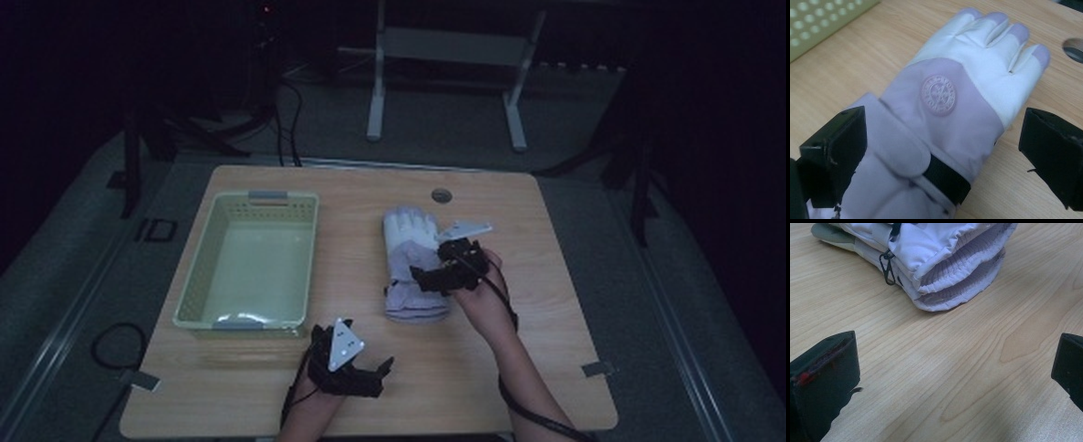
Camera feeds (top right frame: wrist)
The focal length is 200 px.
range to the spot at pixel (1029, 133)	8.9 cm
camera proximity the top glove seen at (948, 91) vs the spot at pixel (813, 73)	the top glove seen at (948, 91)
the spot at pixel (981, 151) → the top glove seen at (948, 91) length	4.8 cm
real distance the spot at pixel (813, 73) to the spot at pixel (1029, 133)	24.4 cm
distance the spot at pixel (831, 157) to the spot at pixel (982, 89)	11.9 cm
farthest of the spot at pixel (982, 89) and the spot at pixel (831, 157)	the spot at pixel (982, 89)
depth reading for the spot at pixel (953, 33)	18.1 cm
